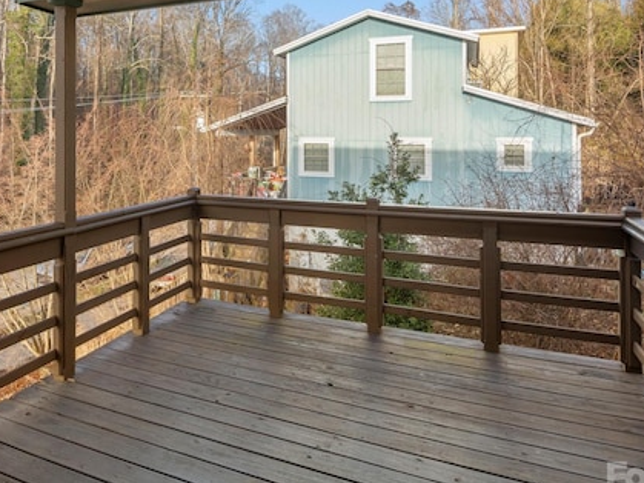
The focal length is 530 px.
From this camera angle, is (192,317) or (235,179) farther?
(235,179)

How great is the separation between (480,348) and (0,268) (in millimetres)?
2919

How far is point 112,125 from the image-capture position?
26.3 ft

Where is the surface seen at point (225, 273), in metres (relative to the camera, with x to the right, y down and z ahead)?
(-1.38, 0.44, 7.47)

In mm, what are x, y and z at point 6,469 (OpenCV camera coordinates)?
(-1307, 947, 2138)

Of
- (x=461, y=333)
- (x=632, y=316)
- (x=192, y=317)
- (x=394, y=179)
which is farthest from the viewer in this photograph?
(x=394, y=179)

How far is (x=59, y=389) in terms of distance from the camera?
288 centimetres

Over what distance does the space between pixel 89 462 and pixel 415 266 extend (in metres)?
3.97

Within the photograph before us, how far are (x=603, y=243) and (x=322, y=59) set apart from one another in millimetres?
5851

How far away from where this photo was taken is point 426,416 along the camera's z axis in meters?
2.72

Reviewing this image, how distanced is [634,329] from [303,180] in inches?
225

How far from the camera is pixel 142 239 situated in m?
3.72

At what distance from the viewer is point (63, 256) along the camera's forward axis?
3.03m

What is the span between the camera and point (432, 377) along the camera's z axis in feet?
10.4

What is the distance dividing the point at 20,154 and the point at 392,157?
202 inches

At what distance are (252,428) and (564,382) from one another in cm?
180

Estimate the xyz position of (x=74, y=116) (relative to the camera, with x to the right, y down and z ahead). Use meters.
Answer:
(-1.51, -0.76, 3.10)

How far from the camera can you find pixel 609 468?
2.34 metres

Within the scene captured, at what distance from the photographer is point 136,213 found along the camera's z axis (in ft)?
11.8

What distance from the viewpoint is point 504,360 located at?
3.46 m

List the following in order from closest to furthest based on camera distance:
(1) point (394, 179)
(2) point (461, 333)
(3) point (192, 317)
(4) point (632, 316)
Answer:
(4) point (632, 316), (3) point (192, 317), (2) point (461, 333), (1) point (394, 179)

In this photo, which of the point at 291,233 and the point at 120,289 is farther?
the point at 291,233

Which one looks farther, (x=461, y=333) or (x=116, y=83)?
(x=116, y=83)
